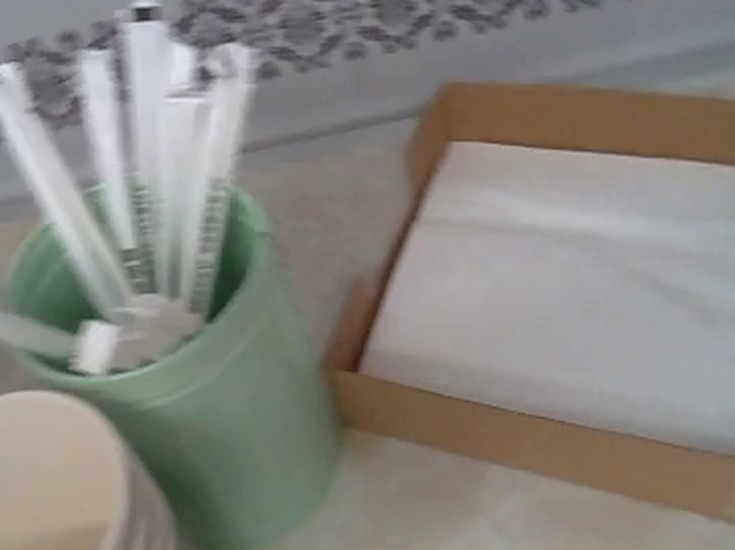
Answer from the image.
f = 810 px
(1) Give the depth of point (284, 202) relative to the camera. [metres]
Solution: 0.534
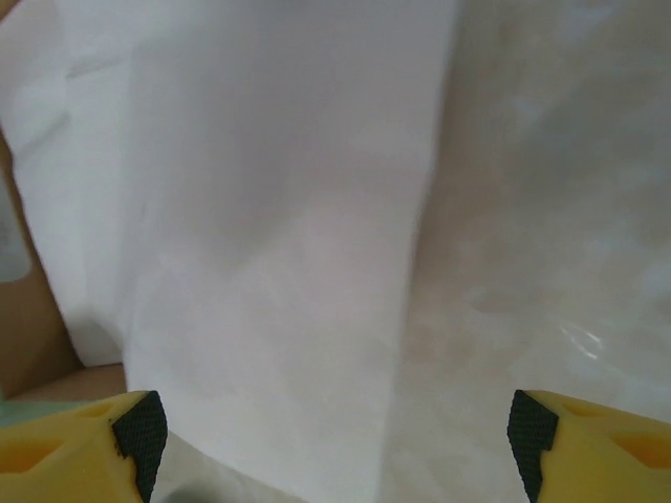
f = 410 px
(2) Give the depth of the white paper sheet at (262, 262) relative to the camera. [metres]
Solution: 0.175
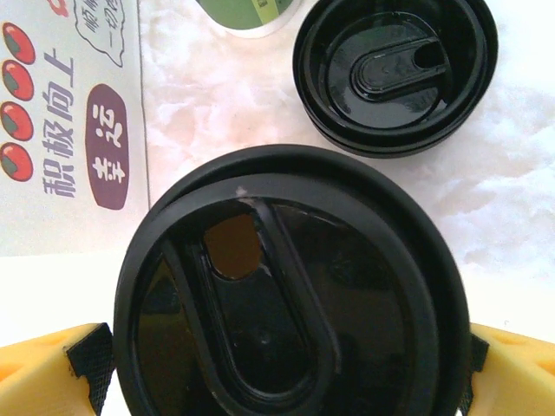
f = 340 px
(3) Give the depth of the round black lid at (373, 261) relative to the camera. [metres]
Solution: 0.079
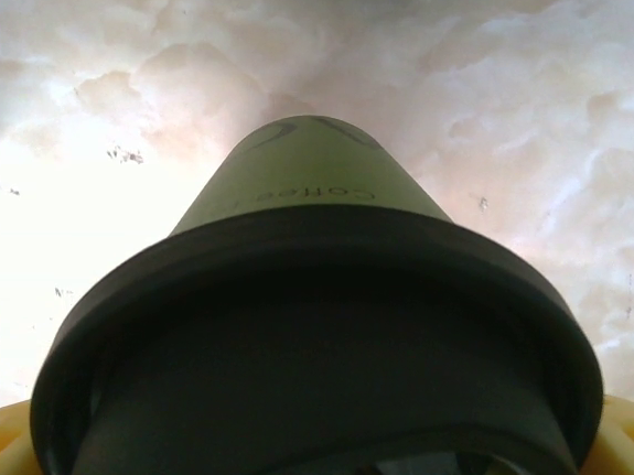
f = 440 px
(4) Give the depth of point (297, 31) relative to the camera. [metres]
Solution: 0.153
